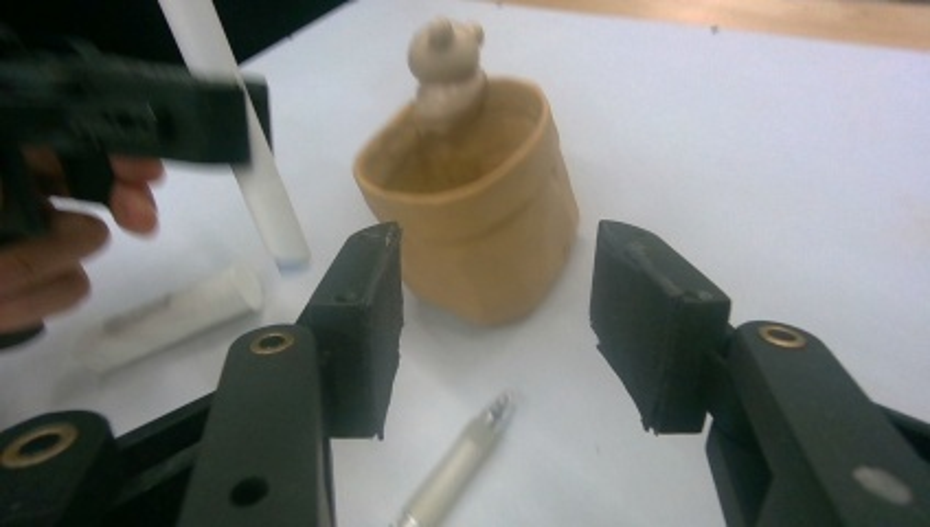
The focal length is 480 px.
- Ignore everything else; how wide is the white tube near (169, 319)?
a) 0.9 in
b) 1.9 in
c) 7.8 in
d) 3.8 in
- a
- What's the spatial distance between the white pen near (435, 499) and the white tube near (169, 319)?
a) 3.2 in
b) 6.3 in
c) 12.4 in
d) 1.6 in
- b
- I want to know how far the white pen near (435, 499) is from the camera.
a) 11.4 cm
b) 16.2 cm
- b
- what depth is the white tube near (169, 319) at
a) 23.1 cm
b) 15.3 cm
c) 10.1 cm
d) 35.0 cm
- a
